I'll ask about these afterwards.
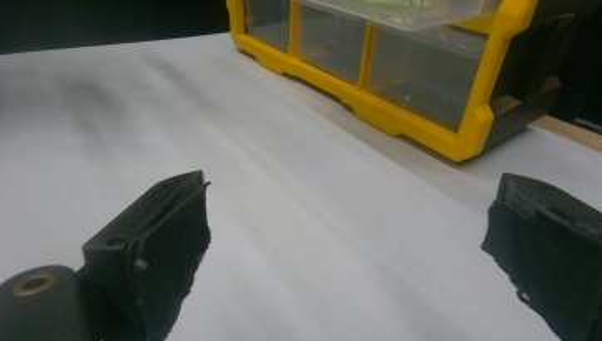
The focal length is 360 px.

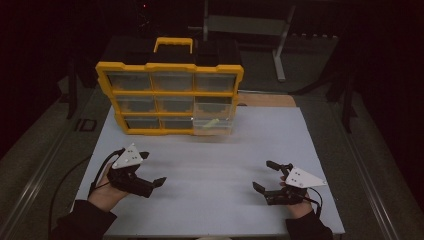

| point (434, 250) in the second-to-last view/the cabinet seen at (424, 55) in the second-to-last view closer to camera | point (434, 250) in the second-to-last view |
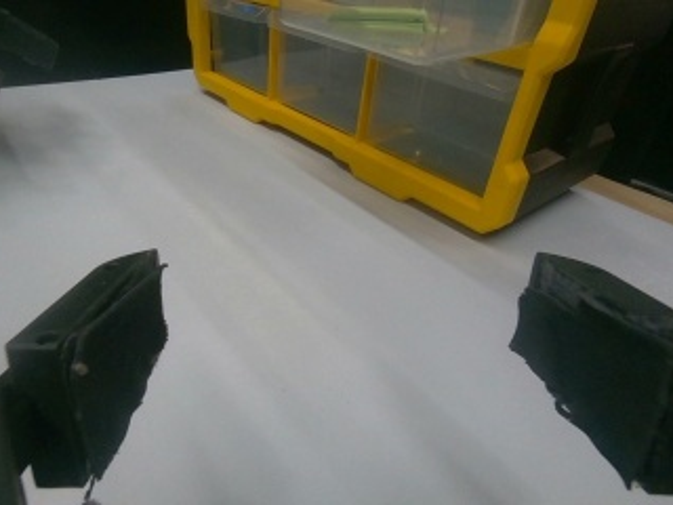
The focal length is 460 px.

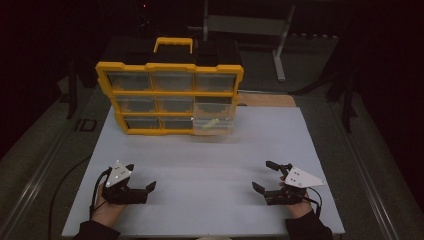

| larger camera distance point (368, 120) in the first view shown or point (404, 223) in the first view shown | point (368, 120) in the first view shown |
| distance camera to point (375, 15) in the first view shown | 22.2 centimetres |
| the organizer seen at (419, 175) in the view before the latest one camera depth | 33.3 centimetres |
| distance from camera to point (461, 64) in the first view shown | 27.8 centimetres |
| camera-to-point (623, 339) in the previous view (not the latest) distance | 7.5 centimetres |
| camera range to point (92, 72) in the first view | 44.6 centimetres |
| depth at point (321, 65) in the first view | 41.7 centimetres |
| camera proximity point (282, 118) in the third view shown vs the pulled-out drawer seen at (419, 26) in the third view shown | the pulled-out drawer seen at (419, 26) in the third view shown |
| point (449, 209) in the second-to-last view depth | 32.0 centimetres |
